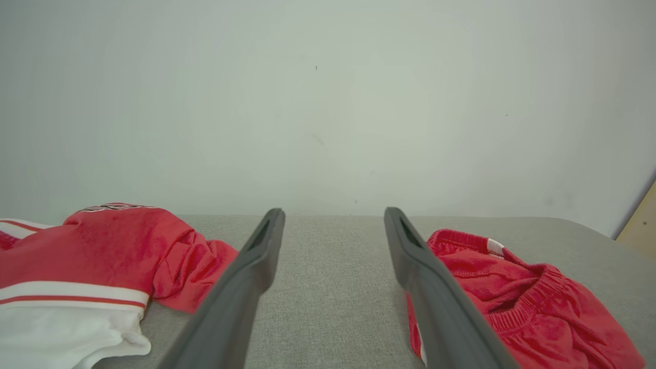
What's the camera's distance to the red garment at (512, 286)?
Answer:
Around 8.2 inches.
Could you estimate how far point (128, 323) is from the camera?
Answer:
7.2 inches or so.
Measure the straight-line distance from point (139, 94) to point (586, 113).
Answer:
It comes to 47.7 inches.
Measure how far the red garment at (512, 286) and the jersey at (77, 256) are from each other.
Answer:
It comes to 13.7 inches.
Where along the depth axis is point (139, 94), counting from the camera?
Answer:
It's 19.7 inches away.
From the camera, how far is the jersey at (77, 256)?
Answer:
Maybe 7.1 inches.
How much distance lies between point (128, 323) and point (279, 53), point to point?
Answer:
Looks like 20.0 inches.
